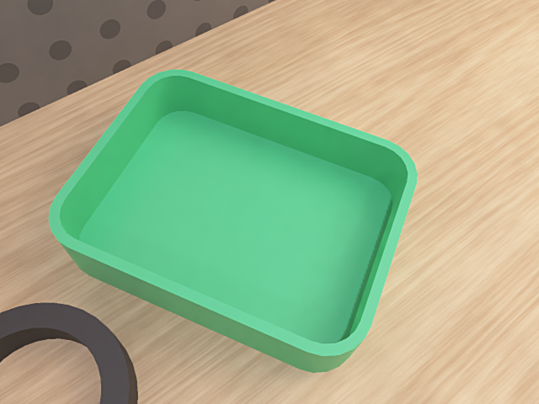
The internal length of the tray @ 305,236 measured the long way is 7.2 inches.
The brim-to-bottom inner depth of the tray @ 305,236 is 1.5 inches.
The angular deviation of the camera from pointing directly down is 30 degrees.
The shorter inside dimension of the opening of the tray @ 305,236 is 5.4 inches.
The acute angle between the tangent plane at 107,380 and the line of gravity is 90 degrees.
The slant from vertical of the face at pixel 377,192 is 90 degrees.
